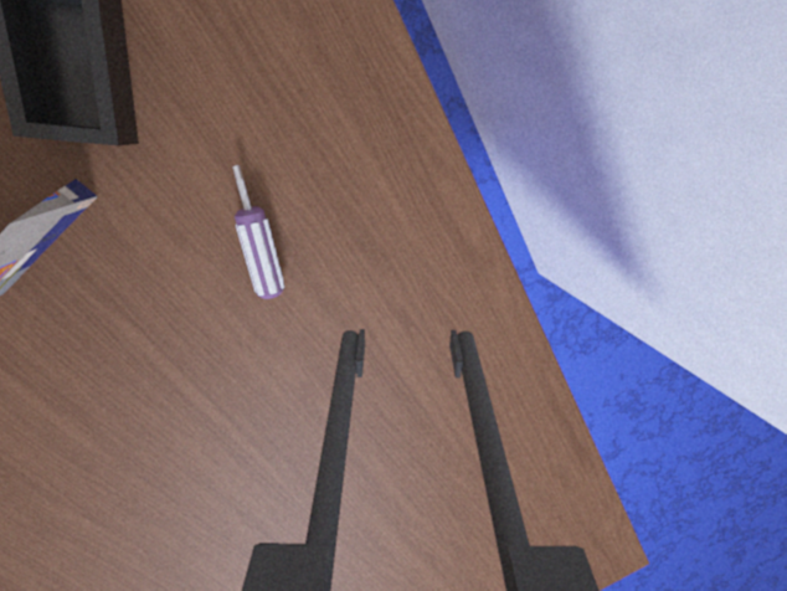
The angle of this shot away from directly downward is 25 degrees.
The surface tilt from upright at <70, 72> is 90 degrees.
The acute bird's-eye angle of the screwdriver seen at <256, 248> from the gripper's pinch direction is 82 degrees.
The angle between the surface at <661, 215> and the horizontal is 90 degrees.
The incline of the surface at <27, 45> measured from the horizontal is 90 degrees.
